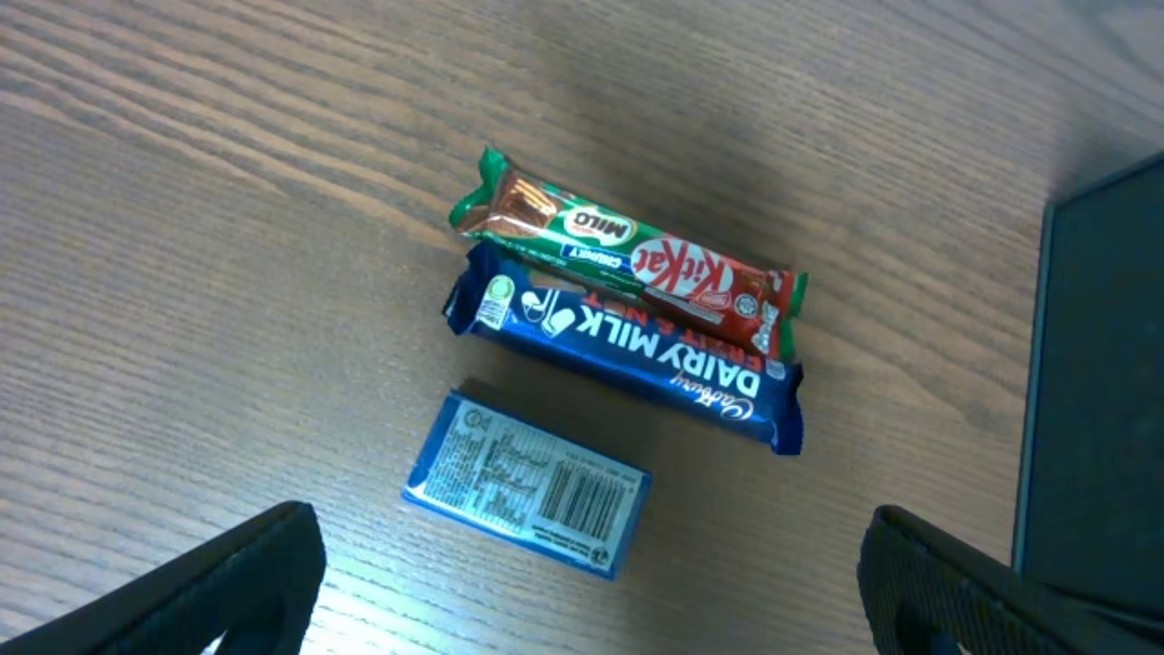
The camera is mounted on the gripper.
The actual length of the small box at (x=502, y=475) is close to 8 cm.
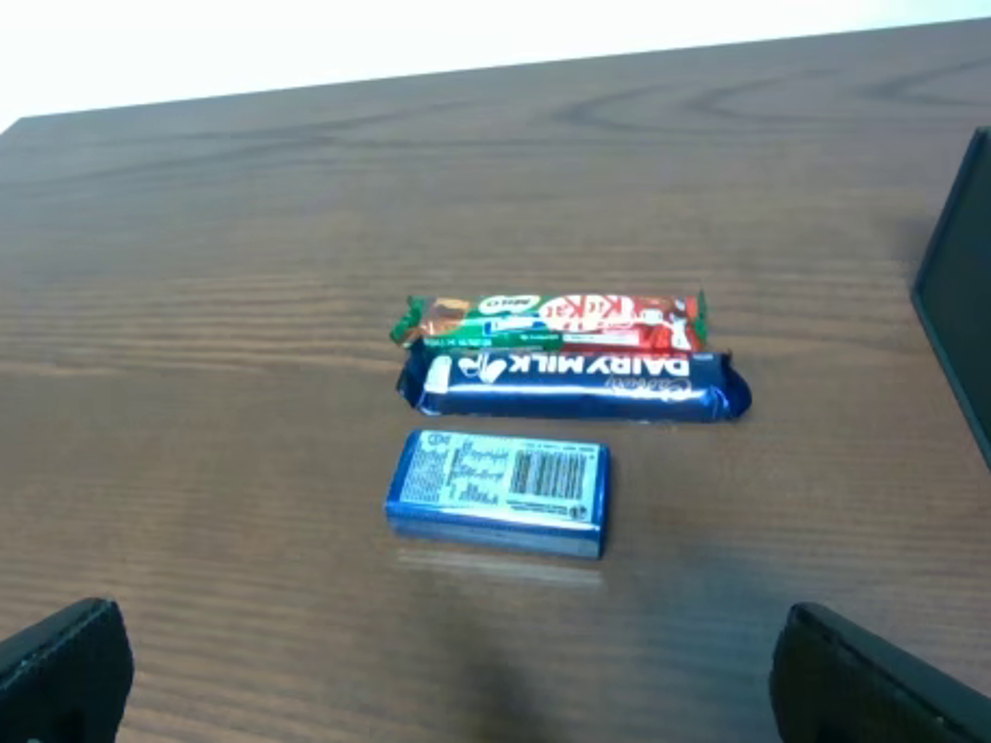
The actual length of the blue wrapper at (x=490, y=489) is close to 8 cm.
